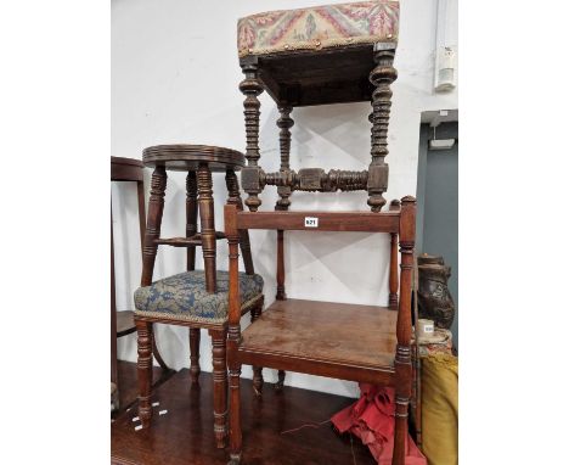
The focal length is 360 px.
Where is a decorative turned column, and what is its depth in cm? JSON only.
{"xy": [381, 123], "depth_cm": 94.4}
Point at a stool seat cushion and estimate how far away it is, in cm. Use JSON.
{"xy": [195, 297], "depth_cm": 112.6}
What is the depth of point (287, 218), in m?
0.946
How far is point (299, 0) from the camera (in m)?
1.355
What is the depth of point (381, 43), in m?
0.882
